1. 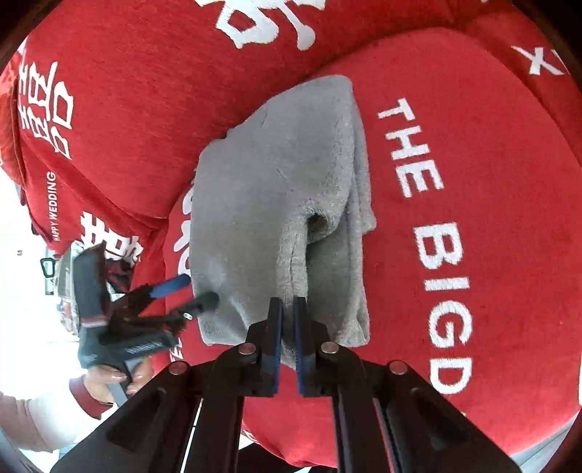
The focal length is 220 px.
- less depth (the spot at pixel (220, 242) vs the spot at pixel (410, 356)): the spot at pixel (410, 356)
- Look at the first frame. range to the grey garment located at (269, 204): 0.197m
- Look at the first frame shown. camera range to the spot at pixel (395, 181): 0.165m
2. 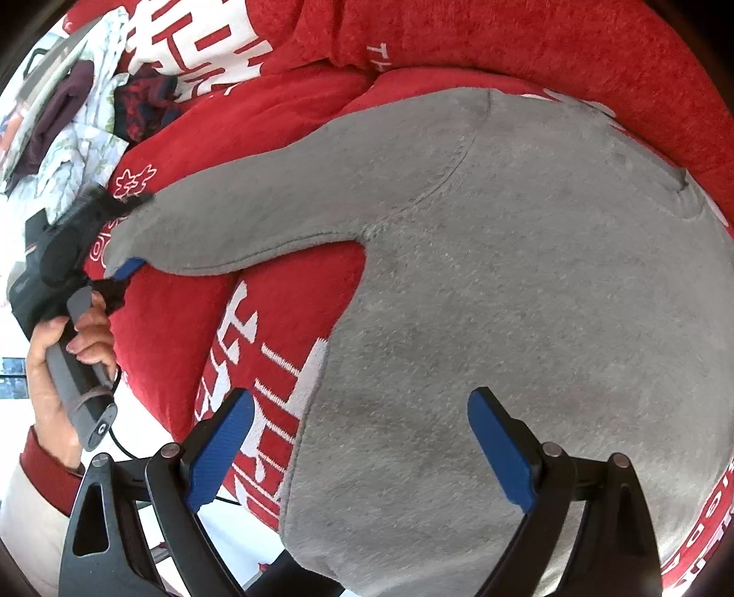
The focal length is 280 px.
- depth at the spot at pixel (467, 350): 0.138m
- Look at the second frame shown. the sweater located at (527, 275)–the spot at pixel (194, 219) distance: 0.300m
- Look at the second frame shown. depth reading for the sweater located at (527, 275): 0.138m
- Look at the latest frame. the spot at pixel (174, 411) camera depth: 0.245m
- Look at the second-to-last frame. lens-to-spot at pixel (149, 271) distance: 0.610m
